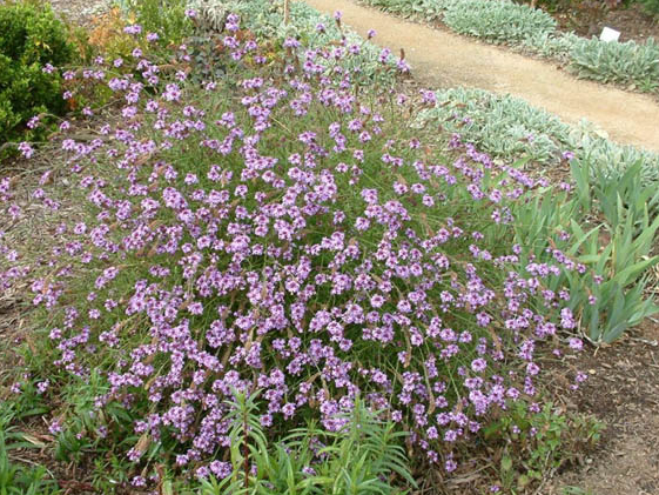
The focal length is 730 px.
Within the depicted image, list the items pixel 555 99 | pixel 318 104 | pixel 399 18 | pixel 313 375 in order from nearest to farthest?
pixel 313 375, pixel 318 104, pixel 555 99, pixel 399 18

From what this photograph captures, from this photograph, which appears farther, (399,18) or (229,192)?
(399,18)

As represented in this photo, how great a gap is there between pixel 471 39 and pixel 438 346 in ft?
17.5

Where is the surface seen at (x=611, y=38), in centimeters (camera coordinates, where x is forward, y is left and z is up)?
(687, -258, 191)

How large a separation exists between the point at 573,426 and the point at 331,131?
1609 millimetres

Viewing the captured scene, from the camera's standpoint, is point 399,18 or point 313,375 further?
point 399,18

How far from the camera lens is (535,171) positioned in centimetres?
509

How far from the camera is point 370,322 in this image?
2.78 meters

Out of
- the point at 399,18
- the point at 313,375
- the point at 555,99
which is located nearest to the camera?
the point at 313,375

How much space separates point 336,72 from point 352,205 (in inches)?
48.9

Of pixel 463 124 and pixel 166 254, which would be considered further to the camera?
pixel 463 124

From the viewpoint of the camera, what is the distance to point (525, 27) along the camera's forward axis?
7.34m

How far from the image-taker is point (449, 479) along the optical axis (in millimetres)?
2952

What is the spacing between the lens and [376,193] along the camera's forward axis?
114 inches

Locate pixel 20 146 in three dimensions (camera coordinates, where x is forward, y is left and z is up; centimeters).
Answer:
(334, 142, 46)

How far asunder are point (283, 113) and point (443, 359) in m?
1.39

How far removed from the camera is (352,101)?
11.5ft

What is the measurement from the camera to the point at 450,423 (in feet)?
9.43

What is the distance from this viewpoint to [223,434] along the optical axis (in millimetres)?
2718

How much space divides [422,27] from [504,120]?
2711mm

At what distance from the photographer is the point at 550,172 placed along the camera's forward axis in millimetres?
5077

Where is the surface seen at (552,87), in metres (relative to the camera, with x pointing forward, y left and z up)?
(6.50, -1.94, 1.39)

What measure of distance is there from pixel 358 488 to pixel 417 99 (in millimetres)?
2909
